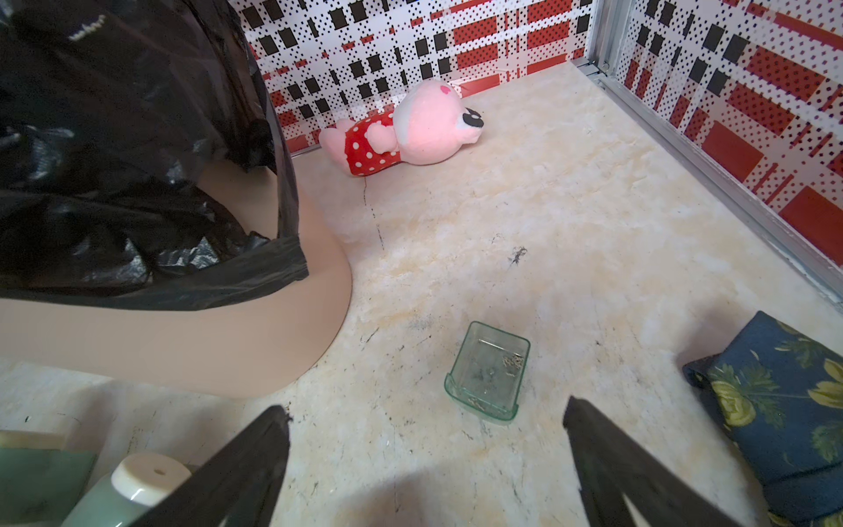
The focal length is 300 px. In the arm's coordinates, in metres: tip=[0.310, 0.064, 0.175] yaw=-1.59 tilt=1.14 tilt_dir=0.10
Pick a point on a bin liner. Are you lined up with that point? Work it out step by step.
Bin liner: at (133, 90)
Where the gripper would land if lowered vertically: (477, 473)
Error right in the image ≈ -0.095 m
Error up in the image ≈ 0.094 m
Image right, in the arm's axes = (cos(yaw), sin(yaw)) = (cos(-1.59), sin(-1.59)) = (-0.019, -1.000)
Image up, in the arm's axes = (-sin(yaw), cos(yaw)) = (1.000, -0.019)
Move = error right × image right + error up × image up = -0.095 × (-0.019, -1.000) + 0.094 × (1.000, -0.019) = (0.096, 0.093) m
Target = tip + move = (0.310, 0.064) + (0.096, 0.093) = (0.406, 0.157) m
Distance to move = √(0.096² + 0.093²) = 0.134 m
Lined up (within 0.02 m)? 0.134 ≥ 0.02, so no
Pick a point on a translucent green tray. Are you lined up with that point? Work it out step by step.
Translucent green tray: at (484, 377)
Where the gripper would land if lowered vertically: (477, 473)
Error right in the image ≈ 0.013 m
Error up in the image ≈ 0.064 m
Image right, in the arm's axes = (cos(yaw), sin(yaw)) = (cos(-1.59), sin(-1.59)) = (-0.019, -1.000)
Image up, in the arm's axes = (-sin(yaw), cos(yaw)) = (1.000, -0.019)
Move = error right × image right + error up × image up = 0.013 × (-0.019, -1.000) + 0.064 × (1.000, -0.019) = (0.064, -0.014) m
Target = tip + move = (0.310, 0.064) + (0.064, -0.014) = (0.374, 0.050) m
Distance to move = √(0.064² + (-0.014)²) = 0.066 m
Lined up (within 0.02 m)? 0.066 ≥ 0.02, so no
